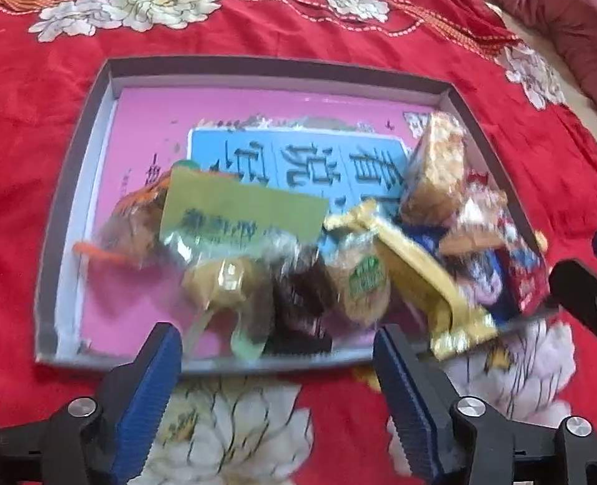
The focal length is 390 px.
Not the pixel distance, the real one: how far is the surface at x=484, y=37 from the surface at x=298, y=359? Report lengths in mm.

488

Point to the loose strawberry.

Not in frame

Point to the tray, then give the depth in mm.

x=70, y=202, 196 mm

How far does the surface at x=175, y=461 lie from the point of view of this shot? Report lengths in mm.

157

